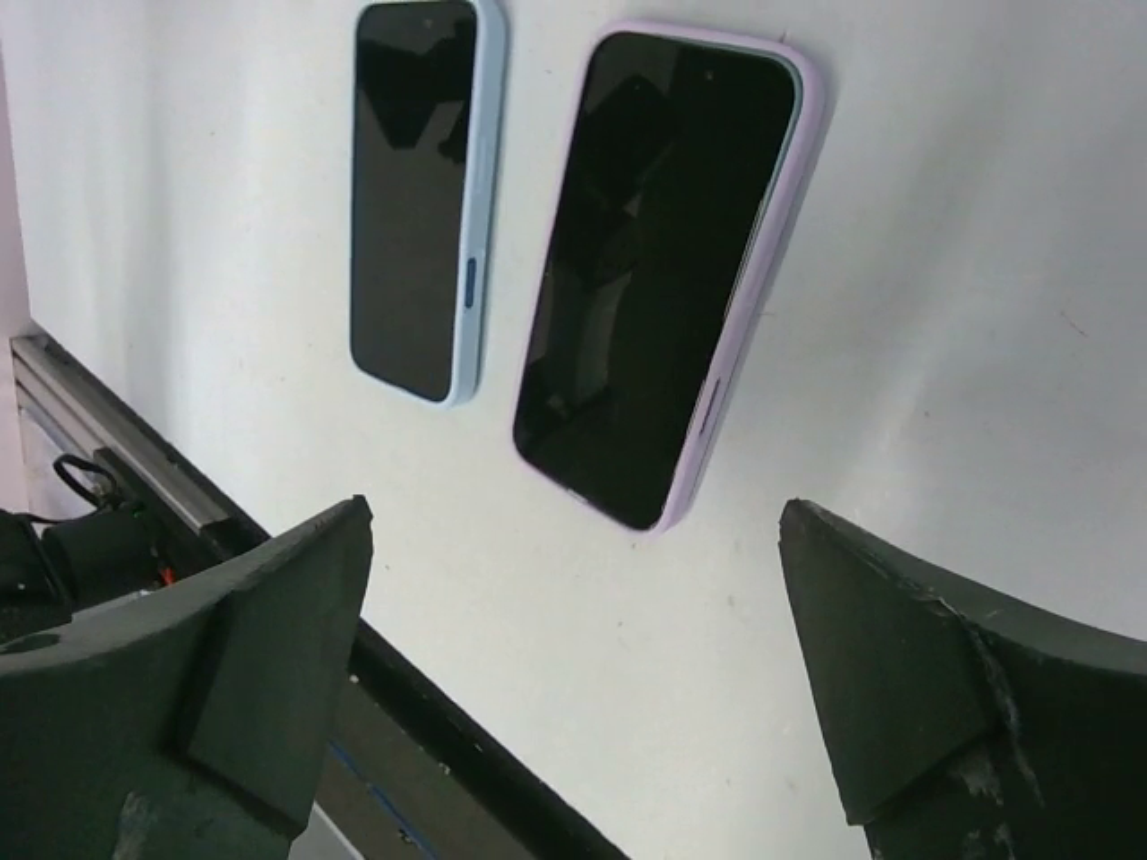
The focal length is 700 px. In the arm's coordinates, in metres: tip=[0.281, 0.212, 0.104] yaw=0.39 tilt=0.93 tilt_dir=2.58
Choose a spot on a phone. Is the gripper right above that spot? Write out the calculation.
Phone: at (699, 124)
Spot straight below the gripper: (750, 449)
Offset right in the image ≈ -0.010 m
Offset up in the image ≈ 0.093 m
Image right, in the arm's axes = (cos(yaw), sin(yaw)) = (cos(0.39), sin(0.39)) = (0.925, 0.380)
Image up, in the arm's axes = (-sin(yaw), cos(yaw)) = (-0.380, 0.925)
Move = offset right × image right + offset up × image up = -0.010 × (0.925, 0.380) + 0.093 × (-0.380, 0.925) = (-0.045, 0.082) m
Target = tip + move = (0.281, 0.212) + (-0.045, 0.082) = (0.236, 0.294) m
Distance to move = √((-0.045)² + 0.082²) = 0.094 m
Lined up (within 0.02 m)? 0.094 ≥ 0.02, so no
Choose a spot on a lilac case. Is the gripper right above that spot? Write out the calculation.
Lilac case: at (782, 192)
Spot straight below the gripper: (750, 449)
Offset right in the image ≈ 0.011 m
Offset up in the image ≈ 0.073 m
Image right, in the arm's axes = (cos(yaw), sin(yaw)) = (cos(0.39), sin(0.39)) = (0.925, 0.380)
Image up, in the arm's axes = (-sin(yaw), cos(yaw)) = (-0.380, 0.925)
Move = offset right × image right + offset up × image up = 0.011 × (0.925, 0.380) + 0.073 × (-0.380, 0.925) = (-0.018, 0.072) m
Target = tip + move = (0.281, 0.212) + (-0.018, 0.072) = (0.263, 0.284) m
Distance to move = √((-0.018)² + 0.072²) = 0.074 m
Lined up (within 0.02 m)? 0.074 ≥ 0.02, so no
